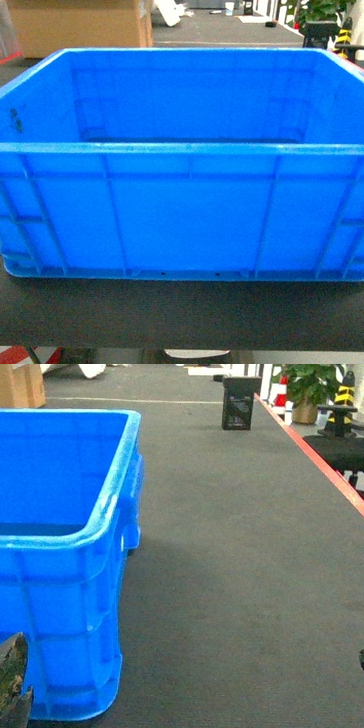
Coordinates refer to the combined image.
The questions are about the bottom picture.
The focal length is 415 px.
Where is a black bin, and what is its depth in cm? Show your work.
Location: (238, 403)
Edge pixels: (241, 377), (241, 429)
Size in pixels = 429 - 377 = 52 px
Actual size: about 13.3 cm
Distance from the camera = focal length * actual size / size in pixels = 415 * 13.3 / 52 = 106.1 cm
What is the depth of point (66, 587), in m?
0.26
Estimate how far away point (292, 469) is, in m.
0.87
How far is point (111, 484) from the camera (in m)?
0.31
